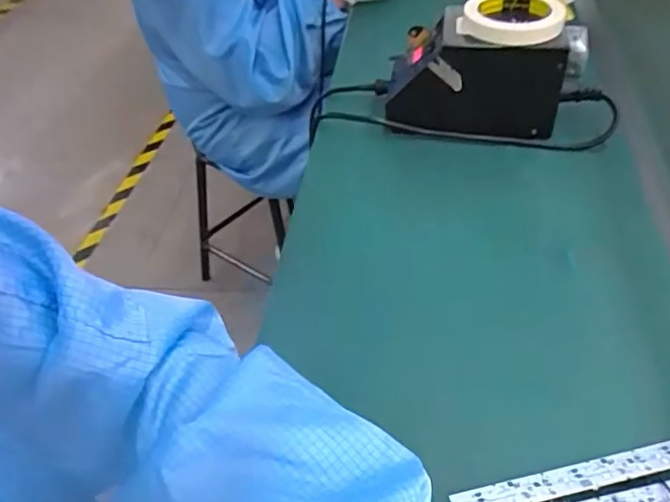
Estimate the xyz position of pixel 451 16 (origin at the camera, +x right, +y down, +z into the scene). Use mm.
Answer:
(126, -245, 619)

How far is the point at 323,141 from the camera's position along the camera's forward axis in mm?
690

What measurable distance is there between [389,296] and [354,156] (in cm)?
21.5

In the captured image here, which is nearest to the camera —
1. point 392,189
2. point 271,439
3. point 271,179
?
point 271,439

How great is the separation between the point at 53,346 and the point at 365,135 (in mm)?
429

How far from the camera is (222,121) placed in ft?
3.586

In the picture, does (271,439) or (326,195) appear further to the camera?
(326,195)

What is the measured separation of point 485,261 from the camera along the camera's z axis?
738 mm

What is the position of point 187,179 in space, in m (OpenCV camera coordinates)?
(-0.497, -0.237, 2.064)

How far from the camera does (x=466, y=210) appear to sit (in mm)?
696

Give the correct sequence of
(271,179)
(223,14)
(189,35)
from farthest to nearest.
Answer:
(271,179)
(189,35)
(223,14)

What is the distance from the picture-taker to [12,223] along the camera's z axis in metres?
0.351

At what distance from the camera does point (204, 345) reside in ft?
1.263

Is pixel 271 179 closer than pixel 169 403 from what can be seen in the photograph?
No

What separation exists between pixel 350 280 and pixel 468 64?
1.117ft

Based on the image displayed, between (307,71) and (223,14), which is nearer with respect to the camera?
(223,14)

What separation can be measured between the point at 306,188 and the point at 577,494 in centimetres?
51.5

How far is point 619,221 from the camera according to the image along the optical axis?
2.105ft

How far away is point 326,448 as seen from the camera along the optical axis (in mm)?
311

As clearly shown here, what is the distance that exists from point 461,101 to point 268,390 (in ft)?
1.414

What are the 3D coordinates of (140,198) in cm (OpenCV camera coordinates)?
(-67.0, -17.3, 211.4)

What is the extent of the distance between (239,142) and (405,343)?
511 millimetres

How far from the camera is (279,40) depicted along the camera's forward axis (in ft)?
3.205
